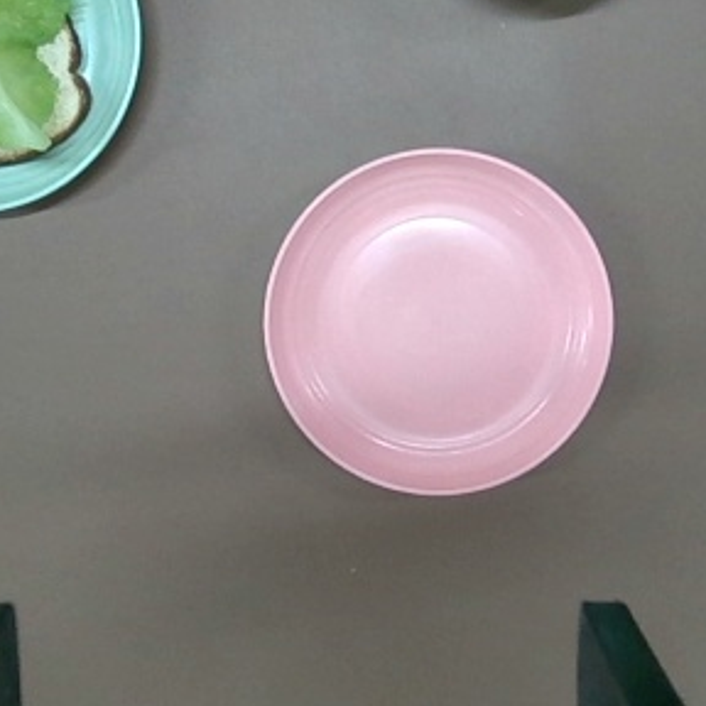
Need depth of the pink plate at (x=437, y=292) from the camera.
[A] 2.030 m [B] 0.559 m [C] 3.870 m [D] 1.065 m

[B]

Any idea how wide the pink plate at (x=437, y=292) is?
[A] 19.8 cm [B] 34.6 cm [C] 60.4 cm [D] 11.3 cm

[A]

